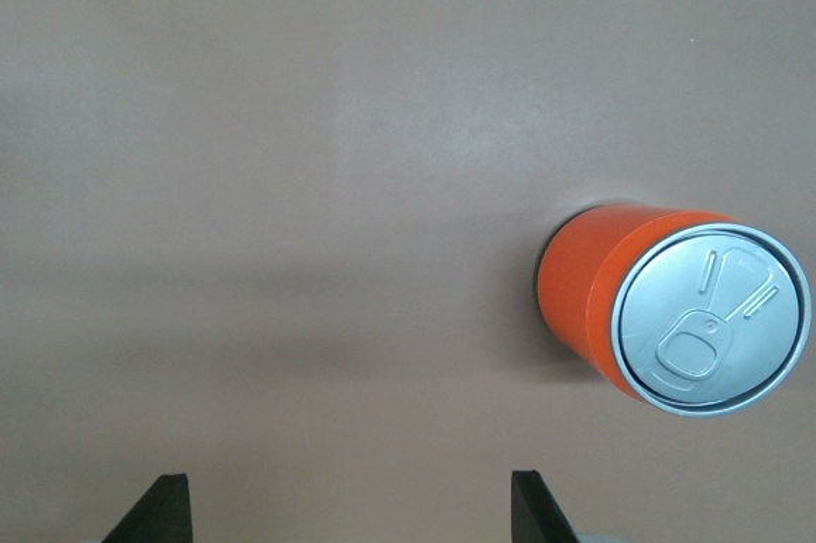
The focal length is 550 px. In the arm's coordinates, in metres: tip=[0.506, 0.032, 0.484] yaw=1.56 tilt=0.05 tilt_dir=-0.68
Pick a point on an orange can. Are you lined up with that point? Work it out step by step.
Orange can: pixel (684, 303)
Going straight down, the gripper lands at: (387, 267)
Gap right in the image ≈ 0.245 m
Gap up in the image ≈ -0.003 m
Image right, in the arm's axes = (cos(yaw), sin(yaw)) = (cos(1.56), sin(1.56)) = (0.011, 1.000)
Image up, in the arm's axes = (-sin(yaw), cos(yaw)) = (-1.000, 0.011)
Move = gap right · image right + gap up · image up = 0.245 · (0.011, 1.000) + (-0.003) · (-1.000, 0.011) = (0.006, 0.245) m
Target = tip + move = (0.506, 0.032) + (0.006, 0.245) = (0.512, 0.277) m
Distance to move = √(0.006² + 0.245²) = 0.245 m
Lined up (within 0.02 m)? 0.245 ≥ 0.02, so no
